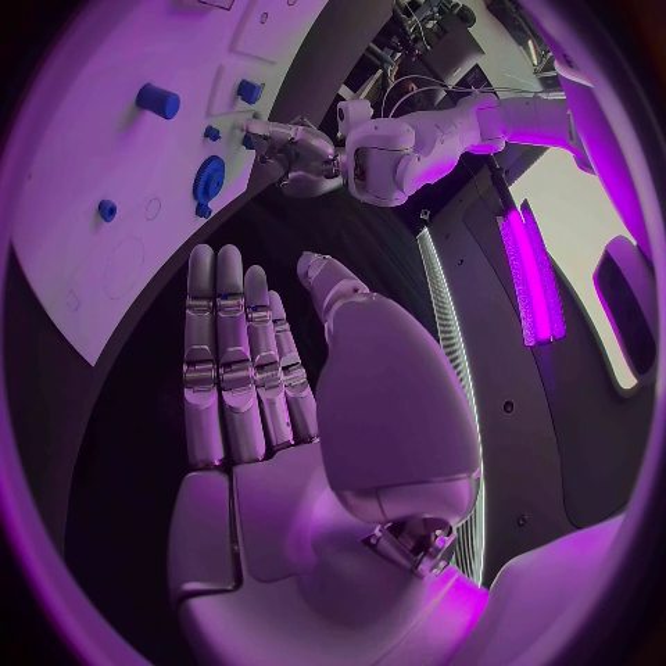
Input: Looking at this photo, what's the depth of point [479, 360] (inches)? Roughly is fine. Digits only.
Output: 50
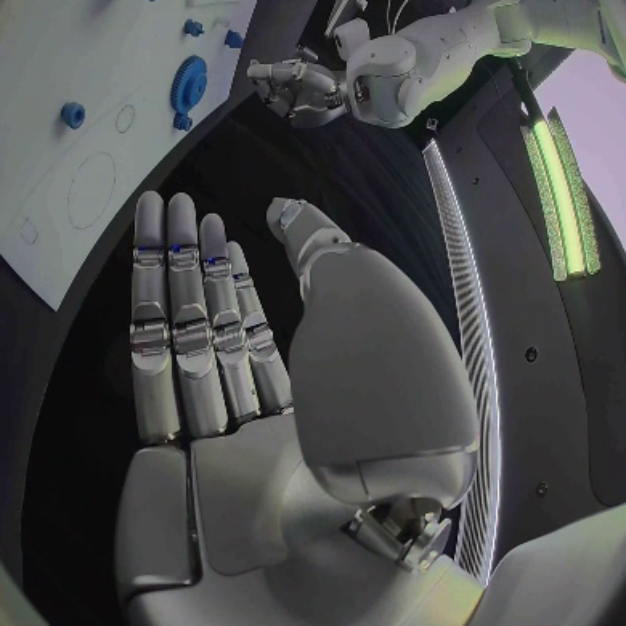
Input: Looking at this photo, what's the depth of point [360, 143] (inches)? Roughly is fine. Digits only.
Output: 51
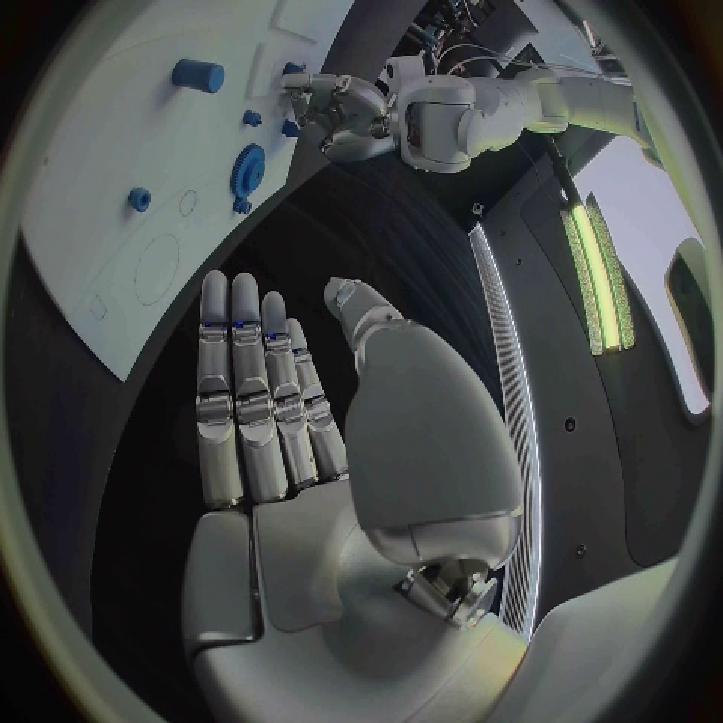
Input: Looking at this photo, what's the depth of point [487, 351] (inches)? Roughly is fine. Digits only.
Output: 59
